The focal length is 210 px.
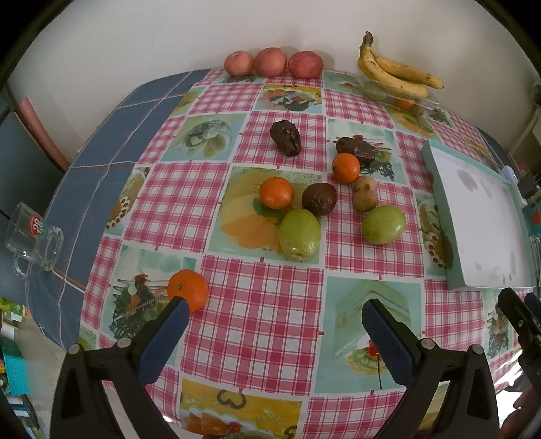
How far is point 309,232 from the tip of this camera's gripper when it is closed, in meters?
0.068

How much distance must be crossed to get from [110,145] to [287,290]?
0.440 m

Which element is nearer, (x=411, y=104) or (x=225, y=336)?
(x=225, y=336)

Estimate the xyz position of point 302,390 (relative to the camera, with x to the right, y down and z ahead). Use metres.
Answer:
(0.025, 0.136, 0.148)

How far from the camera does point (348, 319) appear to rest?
0.174 metres

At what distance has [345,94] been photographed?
1.078 ft

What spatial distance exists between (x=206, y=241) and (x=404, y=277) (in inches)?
8.44

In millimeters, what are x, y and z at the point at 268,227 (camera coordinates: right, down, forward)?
(-5, -11, 215)

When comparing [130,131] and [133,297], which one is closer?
[133,297]

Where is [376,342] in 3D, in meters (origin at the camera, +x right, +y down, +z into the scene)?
(0.050, 0.052, 0.084)

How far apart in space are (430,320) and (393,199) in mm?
153

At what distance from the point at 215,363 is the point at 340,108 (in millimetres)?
400

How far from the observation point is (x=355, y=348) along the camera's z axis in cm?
16.2

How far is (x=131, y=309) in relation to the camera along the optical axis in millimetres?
179

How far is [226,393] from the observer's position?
0.146 meters

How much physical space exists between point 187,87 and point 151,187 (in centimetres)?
31.4

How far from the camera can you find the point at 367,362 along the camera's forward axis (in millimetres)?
156

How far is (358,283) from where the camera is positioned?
0.618 ft

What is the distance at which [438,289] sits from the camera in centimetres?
17.9

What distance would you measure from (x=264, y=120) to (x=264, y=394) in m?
0.352

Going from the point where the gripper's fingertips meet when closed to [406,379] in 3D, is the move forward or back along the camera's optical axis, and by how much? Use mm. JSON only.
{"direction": "back", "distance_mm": 76}

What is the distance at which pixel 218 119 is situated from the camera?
0.965 feet

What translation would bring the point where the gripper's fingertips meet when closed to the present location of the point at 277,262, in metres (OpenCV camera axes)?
(0.003, -0.011, 0.069)

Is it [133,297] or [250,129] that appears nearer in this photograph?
[133,297]

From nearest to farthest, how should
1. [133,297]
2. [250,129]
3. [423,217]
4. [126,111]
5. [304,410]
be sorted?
[304,410] → [133,297] → [423,217] → [250,129] → [126,111]

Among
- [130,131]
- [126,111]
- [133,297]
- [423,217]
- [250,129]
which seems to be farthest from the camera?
[126,111]

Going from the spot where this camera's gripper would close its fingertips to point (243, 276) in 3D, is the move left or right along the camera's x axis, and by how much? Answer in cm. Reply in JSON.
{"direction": "left", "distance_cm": 2.9}
